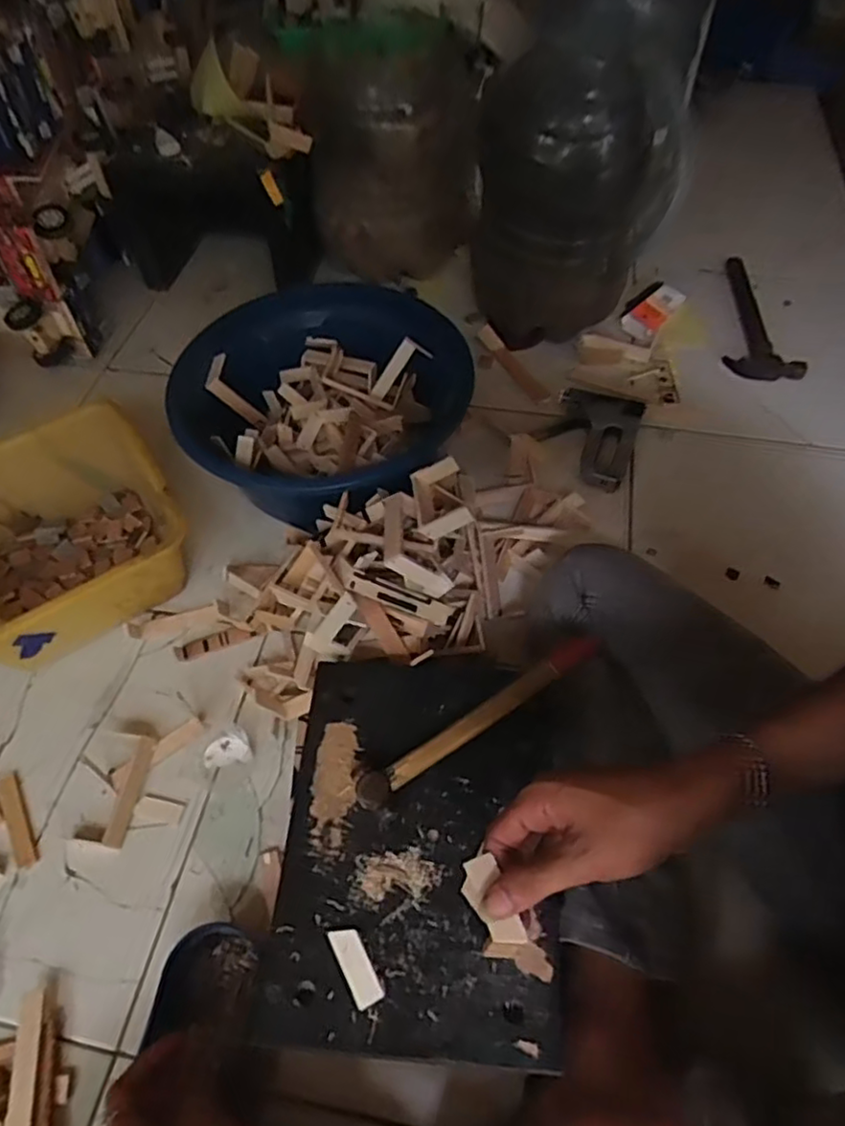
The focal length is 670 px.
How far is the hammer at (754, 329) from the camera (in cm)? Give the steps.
Edge pixels: (726, 260), (800, 380)
Real size across the view ≈ 22.2 cm
Size in the image = √((800 − 726)² + (380 − 260)²) = 141 px
Depth = focal length × real size ÷ size in the image = 670 × 22.2 ÷ 141 = 105.5 cm
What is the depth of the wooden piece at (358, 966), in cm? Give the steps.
Edge pixels: (337, 929), (371, 1008)
Real size across the view ≈ 5.9 cm
Size in the image = √((371 − 337)² + (1008 − 929)²) = 86 px
Depth = focal length × real size ÷ size in the image = 670 × 5.9 ÷ 86 = 46.0 cm
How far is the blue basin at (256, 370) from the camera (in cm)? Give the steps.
Edge pixels: (165, 401), (471, 401)
Real size across the view ≈ 38.6 cm
Size in the image = 471 − 165 = 306 px
Depth = focal length × real size ÷ size in the image = 670 × 38.6 ÷ 306 = 84.5 cm
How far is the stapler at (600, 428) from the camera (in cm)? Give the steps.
Edge pixels: (532, 432), (630, 462)
Real size across the view ≈ 14.0 cm
Size in the image = √((630 − 532)² + (462 − 432)²) = 102 px
Depth = focal length × real size ÷ size in the image = 670 × 14.0 ÷ 102 = 92.0 cm
